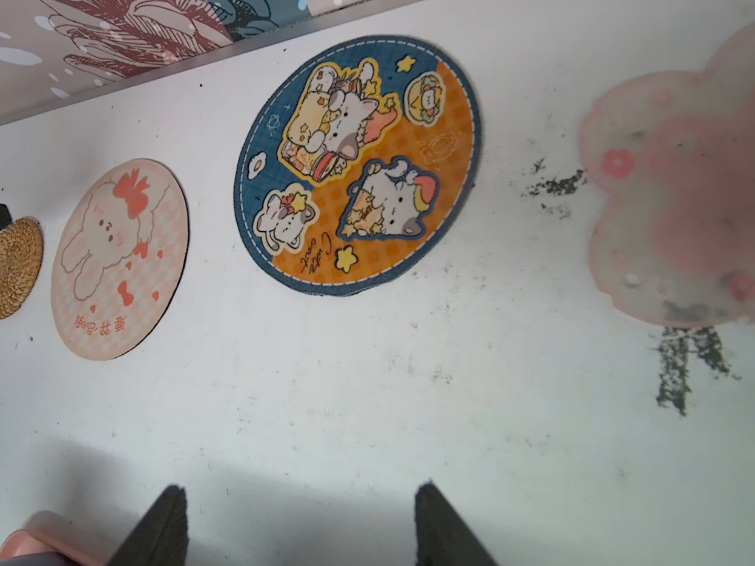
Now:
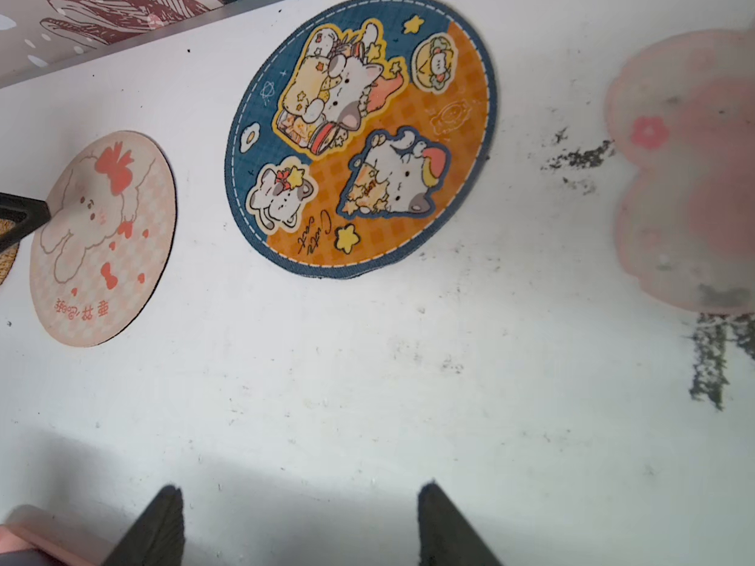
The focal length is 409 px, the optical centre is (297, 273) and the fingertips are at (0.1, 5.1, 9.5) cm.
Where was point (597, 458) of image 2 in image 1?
[575, 461]
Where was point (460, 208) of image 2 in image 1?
[449, 231]
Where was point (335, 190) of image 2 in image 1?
[335, 214]
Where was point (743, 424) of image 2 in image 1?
[704, 428]
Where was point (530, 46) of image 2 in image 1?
[511, 84]
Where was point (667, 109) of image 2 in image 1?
[633, 142]
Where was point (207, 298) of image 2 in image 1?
[217, 314]
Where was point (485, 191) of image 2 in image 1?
[471, 216]
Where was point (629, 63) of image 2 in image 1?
[600, 100]
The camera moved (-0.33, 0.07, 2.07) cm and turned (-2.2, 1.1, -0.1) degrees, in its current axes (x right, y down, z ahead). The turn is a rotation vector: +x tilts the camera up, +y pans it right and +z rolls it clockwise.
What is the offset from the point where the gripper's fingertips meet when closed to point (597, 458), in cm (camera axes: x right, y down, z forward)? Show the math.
Match in image 1: (575, 461)
Lens distortion: small
With the camera's turn undone = (575, 461) rotated by (2.2, -1.1, 0.1) degrees = (559, 441)
Parallax in x = 559 - 597 = -38 px
Pixels from centre = 559 - 297 = 262 px
Depth = (focal length × move right - pixels from centre × move ahead) / parallax = (409 × (-0.33) - 262 × 2.07) / (-38) = (-134.97 - 542.34) / (-38) = -677.31 / (-38) = 17.8 cm
Right of the camera ≈ 13.1 cm
Down from the camera ≈ 7.6 cm
From the fingertips = (right, down, depth) - fingertips = (13.1, 7.6, 17.8) - (0.1, 5.1, 9.5) = (13.0, 2.5, 8.3) cm
Between the fingers? no
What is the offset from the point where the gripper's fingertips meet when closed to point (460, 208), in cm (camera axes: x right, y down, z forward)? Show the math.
Match in image 1: (449, 231)
Lens distortion: small
With the camera's turn undone = (449, 231) rotated by (2.2, -1.1, 0.1) degrees = (441, 216)
Parallax in x = 441 - 460 = -19 px
Pixels from centre = 441 - 297 = 144 px
Depth = (focal length × move right - pixels from centre × move ahead) / parallax = (409 × (-0.33) - 144 × 2.07) / (-19) = (-134.97 - 298.08) / (-19) = -433.05 / (-19) = 22.8 cm
Right of the camera ≈ 9.1 cm
Down from the camera ≈ -3.4 cm
From the fingertips = (right, down, depth) - fingertips = (9.1, -3.4, 22.8) - (0.1, 5.1, 9.5) = (9.0, -8.5, 13.3) cm
Between the fingers? no
